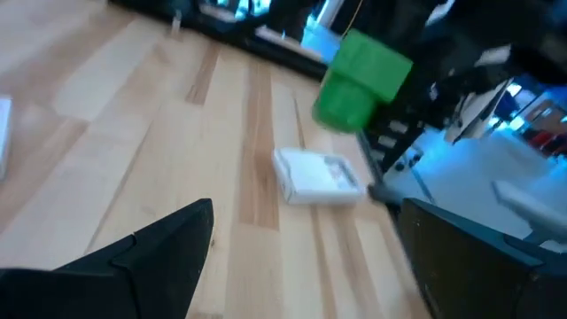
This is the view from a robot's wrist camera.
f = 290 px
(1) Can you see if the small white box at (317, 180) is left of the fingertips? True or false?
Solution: False
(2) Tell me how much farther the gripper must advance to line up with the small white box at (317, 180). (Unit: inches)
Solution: 6.8
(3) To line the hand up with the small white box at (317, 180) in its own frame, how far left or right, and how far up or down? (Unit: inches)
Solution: 0.9 right, 2.4 down
